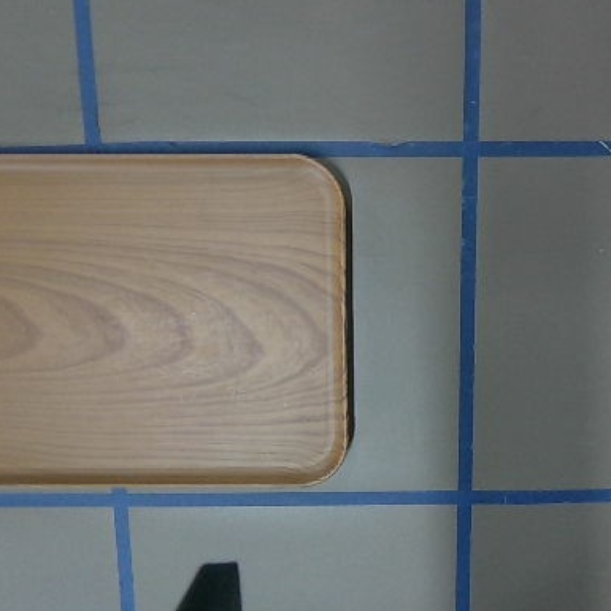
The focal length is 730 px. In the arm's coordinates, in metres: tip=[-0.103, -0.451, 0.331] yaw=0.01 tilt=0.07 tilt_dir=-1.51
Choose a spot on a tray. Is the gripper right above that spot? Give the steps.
Tray: pixel (110, 319)
Spot straight below the gripper: (419, 312)
Offset right in the image ≈ -0.207 m
Offset up in the image ≈ -0.003 m
Image right, in the arm's axes = (cos(yaw), sin(yaw)) = (cos(0.01), sin(0.01)) = (1.000, 0.010)
Image up, in the arm's axes = (-sin(yaw), cos(yaw)) = (-0.010, 1.000)
Move = offset right × image right + offset up × image up = -0.207 × (1.000, 0.010) + (-0.003) × (-0.010, 1.000) = (-0.207, -0.005) m
New position = tip + move = (-0.103, -0.451) + (-0.207, -0.005) = (-0.310, -0.456) m
Length of the move = √((-0.207)² + (-0.005)²) = 0.207 m
Lined up (within 0.02 m)? 0.207 ≥ 0.02, so no
